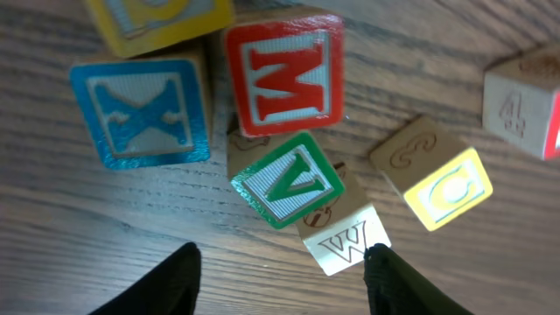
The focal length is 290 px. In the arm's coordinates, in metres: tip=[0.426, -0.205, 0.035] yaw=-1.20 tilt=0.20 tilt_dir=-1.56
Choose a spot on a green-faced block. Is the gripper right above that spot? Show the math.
Green-faced block: at (284, 178)
Going straight down, the gripper lands at: (273, 235)
Gap right in the picture ≈ 0.003 m
Gap up in the picture ≈ 0.025 m
Picture right, in the arm's axes = (cos(yaw), sin(yaw)) = (cos(-1.20), sin(-1.20)) = (0.362, -0.932)
Picture up, in the arm's axes = (-sin(yaw), cos(yaw)) = (0.932, 0.362)
Move = gap right × picture right + gap up × picture up = 0.003 × (0.362, -0.932) + 0.025 × (0.932, 0.362) = (0.024, 0.006) m
New position = tip + move = (0.426, -0.205) + (0.024, 0.006) = (0.450, -0.199) m
Distance to move = √(0.024² + 0.006²) = 0.025 m
Lined up (within 0.02 m)? 0.025 ≥ 0.02, so no
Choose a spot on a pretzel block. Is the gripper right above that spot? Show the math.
Pretzel block: at (429, 163)
Going straight down, the gripper lands at: (273, 235)
Gap right in the picture ≈ 0.059 m
Gap up in the picture ≈ 0.023 m
Picture right, in the arm's axes = (cos(yaw), sin(yaw)) = (cos(-1.20), sin(-1.20)) = (0.362, -0.932)
Picture up, in the arm's axes = (-sin(yaw), cos(yaw)) = (0.932, 0.362)
Move = gap right × picture right + gap up × picture up = 0.059 × (0.362, -0.932) + 0.023 × (0.932, 0.362) = (0.043, -0.047) m
New position = tip + move = (0.426, -0.205) + (0.043, -0.047) = (0.469, -0.252) m
Distance to move = √(0.043² + (-0.047)²) = 0.064 m
Lined up (within 0.02 m)? 0.064 ≥ 0.02, so no
